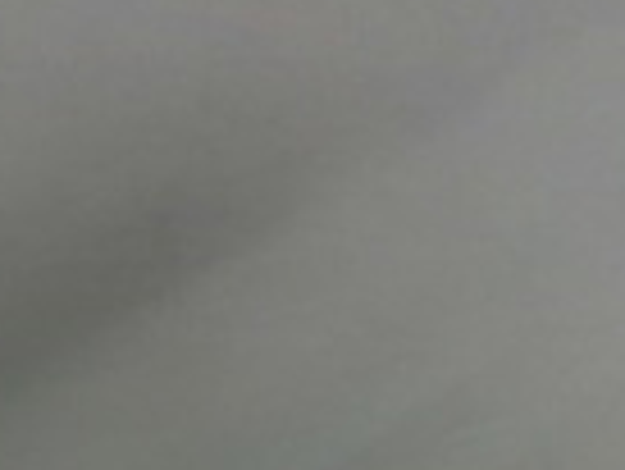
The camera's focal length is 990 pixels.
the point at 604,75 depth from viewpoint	173 mm
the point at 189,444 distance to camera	165 mm
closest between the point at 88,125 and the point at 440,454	the point at 88,125
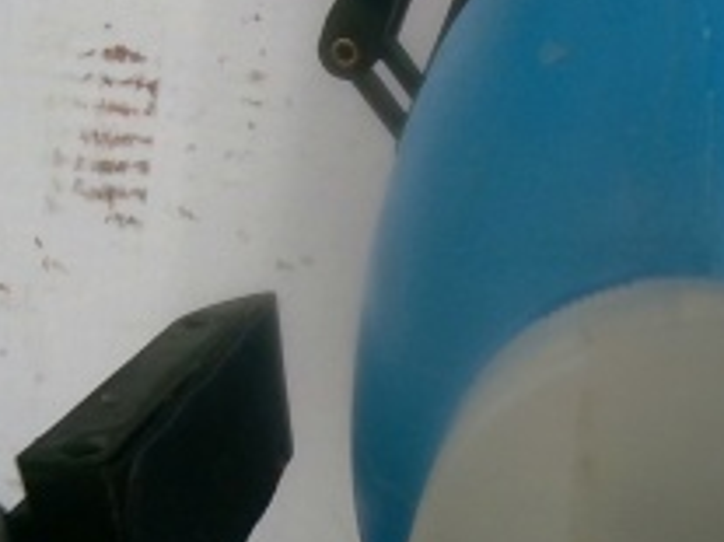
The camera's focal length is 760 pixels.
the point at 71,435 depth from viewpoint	77 mm
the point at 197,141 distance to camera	329 mm
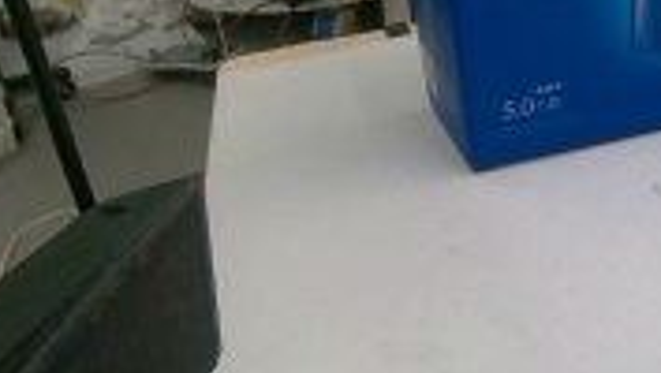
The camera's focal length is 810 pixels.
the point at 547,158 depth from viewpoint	424 mm
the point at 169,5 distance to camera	3094 mm
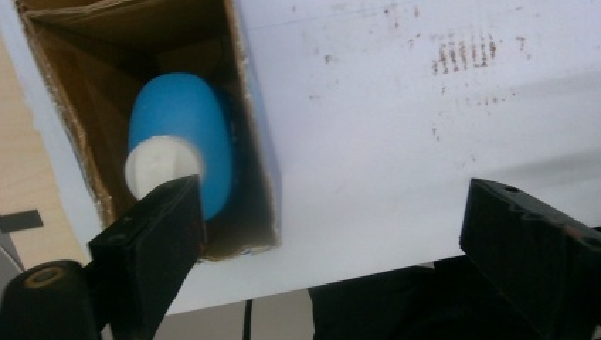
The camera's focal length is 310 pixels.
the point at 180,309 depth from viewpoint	369 mm
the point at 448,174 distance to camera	360 mm
